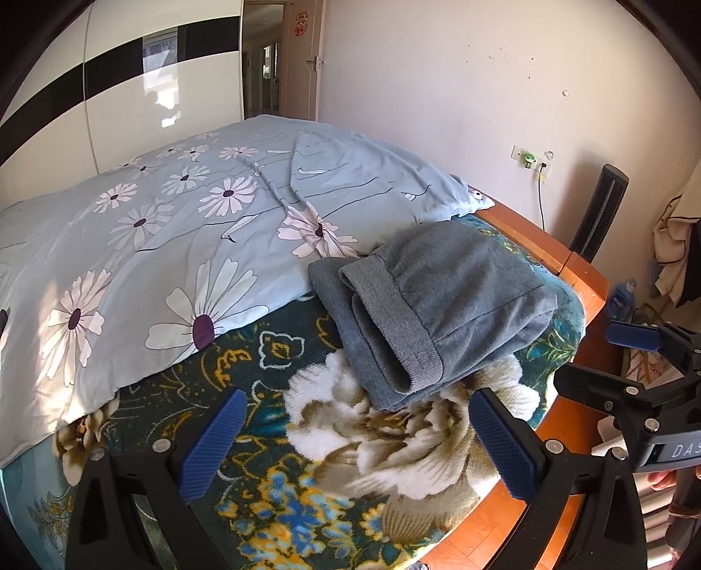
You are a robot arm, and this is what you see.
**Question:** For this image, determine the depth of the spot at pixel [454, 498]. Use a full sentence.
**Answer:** The estimated depth of the spot at pixel [454, 498] from the camera is 0.188 m.

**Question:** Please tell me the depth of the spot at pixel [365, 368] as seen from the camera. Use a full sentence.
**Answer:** Along the camera's viewing axis, the spot at pixel [365, 368] is 0.239 m out.

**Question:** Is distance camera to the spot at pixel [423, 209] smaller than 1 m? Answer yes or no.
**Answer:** yes

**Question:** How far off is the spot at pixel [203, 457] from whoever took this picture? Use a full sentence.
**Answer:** The distance from the camera to the spot at pixel [203, 457] is 0.070 m.

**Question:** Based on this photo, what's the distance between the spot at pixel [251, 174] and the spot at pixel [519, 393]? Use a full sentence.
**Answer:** Between the spot at pixel [251, 174] and the spot at pixel [519, 393], the distance is 0.673 m.

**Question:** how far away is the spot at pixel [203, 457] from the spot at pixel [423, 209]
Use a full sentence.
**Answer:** Measured point to point, the spot at pixel [423, 209] and the spot at pixel [203, 457] are 0.457 m apart.

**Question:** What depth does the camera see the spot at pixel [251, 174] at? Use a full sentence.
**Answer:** The camera is separated from the spot at pixel [251, 174] by 0.554 m.

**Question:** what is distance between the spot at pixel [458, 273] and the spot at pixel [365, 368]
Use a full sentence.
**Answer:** The segment joining the spot at pixel [458, 273] and the spot at pixel [365, 368] has a length of 0.138 m.

